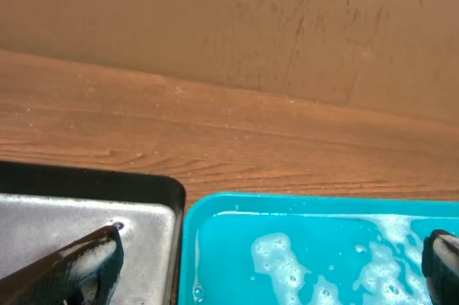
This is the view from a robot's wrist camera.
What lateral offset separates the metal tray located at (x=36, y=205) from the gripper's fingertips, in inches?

8.1 inches to the left.

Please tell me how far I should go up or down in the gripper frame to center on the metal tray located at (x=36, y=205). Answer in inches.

4.1 inches down.

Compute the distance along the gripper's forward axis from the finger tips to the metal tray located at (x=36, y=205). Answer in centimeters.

14.3 centimeters.

